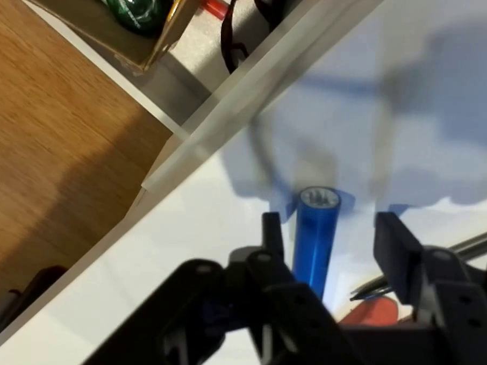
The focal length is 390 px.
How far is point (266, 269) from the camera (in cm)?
11.9
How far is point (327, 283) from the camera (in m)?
0.203
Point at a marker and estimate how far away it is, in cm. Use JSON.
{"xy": [314, 242], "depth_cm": 17.1}
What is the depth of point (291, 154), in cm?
16.7
